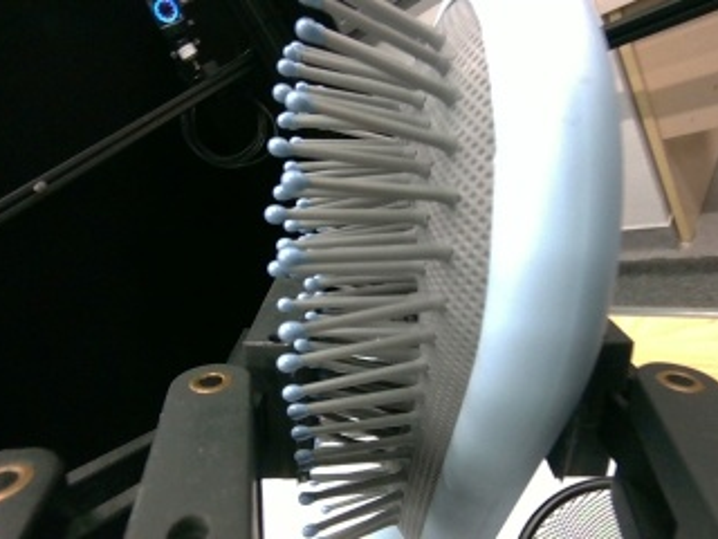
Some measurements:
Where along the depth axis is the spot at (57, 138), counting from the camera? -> Approx. 110.1 centimeters.
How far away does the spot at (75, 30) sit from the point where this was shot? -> Approx. 112.2 centimeters.
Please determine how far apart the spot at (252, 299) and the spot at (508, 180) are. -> Approx. 140.6 centimeters.
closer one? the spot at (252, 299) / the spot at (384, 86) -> The spot at (384, 86).
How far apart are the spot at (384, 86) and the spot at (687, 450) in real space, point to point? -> Approx. 6.7 centimeters.
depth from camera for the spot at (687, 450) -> Approx. 5.8 centimeters.
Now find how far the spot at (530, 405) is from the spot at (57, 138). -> Approx. 128.9 centimeters.
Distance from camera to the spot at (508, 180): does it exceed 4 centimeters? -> Yes.
